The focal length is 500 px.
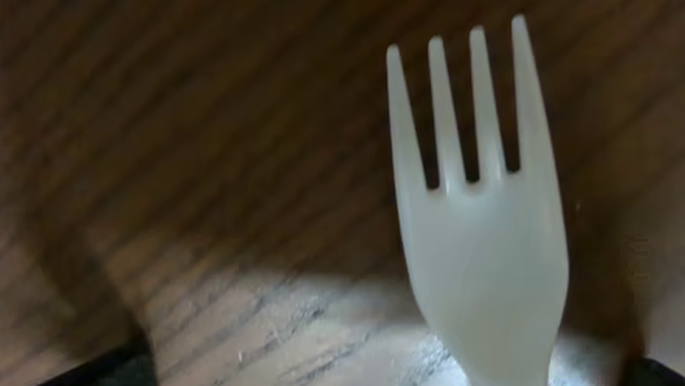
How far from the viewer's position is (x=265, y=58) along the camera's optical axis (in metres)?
0.079

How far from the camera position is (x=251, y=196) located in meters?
0.086

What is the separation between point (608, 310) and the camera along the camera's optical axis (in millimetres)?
87

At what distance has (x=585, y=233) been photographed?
82 millimetres

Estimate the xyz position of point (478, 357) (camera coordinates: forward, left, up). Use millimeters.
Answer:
(90, -25, -30)

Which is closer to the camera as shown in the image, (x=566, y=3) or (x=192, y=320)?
(x=566, y=3)

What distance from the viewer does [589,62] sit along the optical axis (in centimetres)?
7.4

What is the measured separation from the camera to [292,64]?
0.078m

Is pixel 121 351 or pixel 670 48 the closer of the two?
pixel 670 48

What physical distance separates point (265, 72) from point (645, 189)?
6.4 centimetres

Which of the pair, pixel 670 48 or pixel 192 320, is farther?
pixel 192 320

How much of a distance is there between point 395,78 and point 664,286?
0.060 m

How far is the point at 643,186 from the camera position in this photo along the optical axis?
0.258 ft

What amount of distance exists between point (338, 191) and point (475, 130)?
0.024m

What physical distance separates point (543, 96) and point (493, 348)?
1.78 inches

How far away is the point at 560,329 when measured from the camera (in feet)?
0.291

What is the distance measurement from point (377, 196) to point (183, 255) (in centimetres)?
3.6

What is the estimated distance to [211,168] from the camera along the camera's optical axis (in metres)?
0.085

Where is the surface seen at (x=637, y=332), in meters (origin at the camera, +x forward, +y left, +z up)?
(0.088, -0.054, -0.026)

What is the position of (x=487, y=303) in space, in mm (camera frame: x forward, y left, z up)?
(86, -25, -19)
